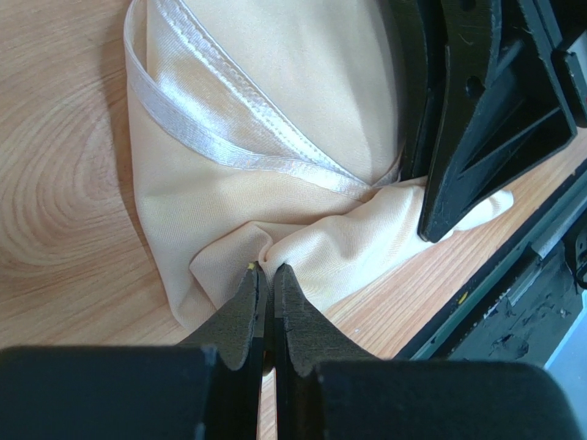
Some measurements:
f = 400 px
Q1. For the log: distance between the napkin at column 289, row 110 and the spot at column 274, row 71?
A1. 0.017 m

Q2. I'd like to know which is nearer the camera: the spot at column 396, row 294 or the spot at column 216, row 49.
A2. The spot at column 216, row 49

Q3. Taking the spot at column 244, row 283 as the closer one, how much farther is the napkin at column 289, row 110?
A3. 0.050 m

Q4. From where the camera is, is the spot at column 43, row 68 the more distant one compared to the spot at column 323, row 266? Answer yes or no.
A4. No

